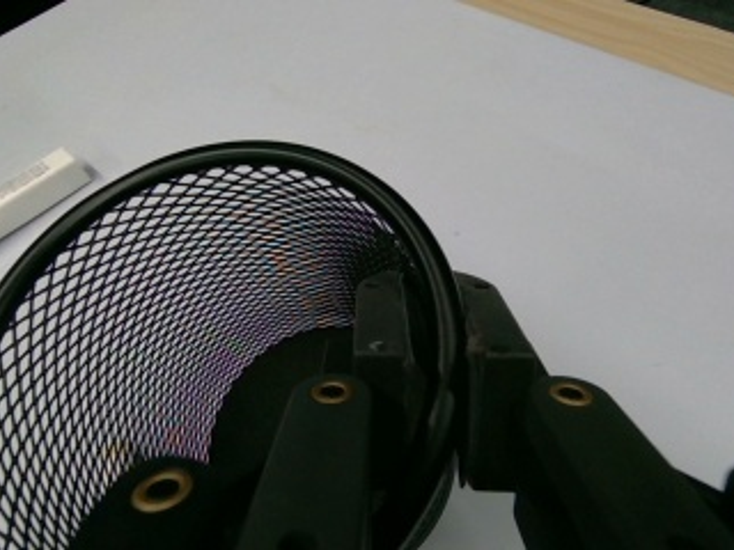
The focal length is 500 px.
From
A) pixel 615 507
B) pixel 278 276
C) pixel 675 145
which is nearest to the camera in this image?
pixel 615 507

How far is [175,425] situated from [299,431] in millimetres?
132

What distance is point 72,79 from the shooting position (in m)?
0.38

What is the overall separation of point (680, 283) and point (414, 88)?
7.75 inches

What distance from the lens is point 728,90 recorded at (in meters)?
0.31

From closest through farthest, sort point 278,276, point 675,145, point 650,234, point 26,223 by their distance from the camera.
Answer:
point 278,276 < point 650,234 < point 675,145 < point 26,223

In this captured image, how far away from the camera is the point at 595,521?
51 mm

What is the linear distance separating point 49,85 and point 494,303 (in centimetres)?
42.0

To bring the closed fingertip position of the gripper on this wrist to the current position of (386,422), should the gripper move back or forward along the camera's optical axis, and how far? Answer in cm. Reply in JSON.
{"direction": "back", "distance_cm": 3.6}

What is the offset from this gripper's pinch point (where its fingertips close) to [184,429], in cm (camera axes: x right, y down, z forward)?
(-7.5, 4.9, 6.7)

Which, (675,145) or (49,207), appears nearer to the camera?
(675,145)

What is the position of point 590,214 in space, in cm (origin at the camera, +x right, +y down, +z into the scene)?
(11.6, -3.1, 25.6)

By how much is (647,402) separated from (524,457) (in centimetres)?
16.6

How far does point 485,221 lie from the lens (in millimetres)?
262

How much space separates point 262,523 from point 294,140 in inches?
11.29

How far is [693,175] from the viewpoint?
0.26 m

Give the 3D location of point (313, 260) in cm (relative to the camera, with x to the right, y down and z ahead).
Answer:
(-1.8, -0.5, 17.3)

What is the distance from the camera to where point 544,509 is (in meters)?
0.06

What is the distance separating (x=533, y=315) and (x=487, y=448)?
0.17 m

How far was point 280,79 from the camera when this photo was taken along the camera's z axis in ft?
1.15

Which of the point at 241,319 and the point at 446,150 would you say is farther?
the point at 446,150

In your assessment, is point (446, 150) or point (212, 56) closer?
point (446, 150)

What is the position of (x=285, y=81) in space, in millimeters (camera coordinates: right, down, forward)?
(-57, -135, 348)

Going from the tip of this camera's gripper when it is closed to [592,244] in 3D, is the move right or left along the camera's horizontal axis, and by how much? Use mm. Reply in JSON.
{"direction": "right", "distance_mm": 102}

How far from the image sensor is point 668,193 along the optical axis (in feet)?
0.84

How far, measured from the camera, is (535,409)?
68 mm

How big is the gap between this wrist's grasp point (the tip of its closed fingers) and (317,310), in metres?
0.09
